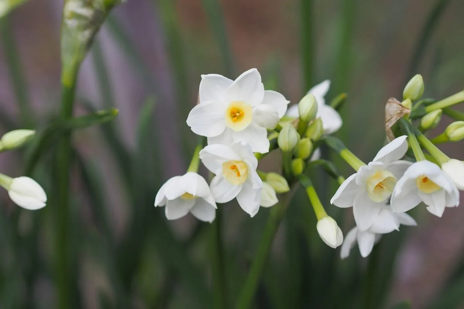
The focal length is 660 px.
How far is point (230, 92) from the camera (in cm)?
24.3
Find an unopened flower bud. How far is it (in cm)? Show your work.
Position in the image: (330, 231)
Edge pixels: (321, 218), (338, 245)
Span in the image = sqrt((338 - 321)**2 + (245 - 218)**2) = 32 px
Real span ~ 1.2 cm
Distance = focal length * real span / span in the image = 660 * 1.2 / 32 = 24.8 cm
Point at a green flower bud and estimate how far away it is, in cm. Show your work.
Position in the image: (307, 108)
Edge pixels: (306, 121), (309, 93)
Span in the image = sqrt((309 - 306)**2 + (121 - 93)**2) = 28 px
Real span ~ 1.1 cm
Distance = focal length * real span / span in the image = 660 * 1.1 / 28 = 25.9 cm
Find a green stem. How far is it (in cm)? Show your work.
Position in the image: (433, 150)
Edge pixels: (417, 134), (446, 162)
Span in the image = sqrt((446 - 417)**2 + (162 - 134)**2) = 40 px
Real span ~ 1.4 cm
Distance = focal length * real span / span in the image = 660 * 1.4 / 40 = 23.1 cm
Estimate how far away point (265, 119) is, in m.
0.237
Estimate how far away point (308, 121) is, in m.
0.255
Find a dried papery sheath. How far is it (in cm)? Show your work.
Position in the image: (393, 115)
Edge pixels: (388, 141), (397, 100)
Span in the image = sqrt((397 - 388)**2 + (141 - 100)**2) = 42 px
Real span ~ 1.5 cm
Distance = focal length * real span / span in the image = 660 * 1.5 / 42 = 23.6 cm
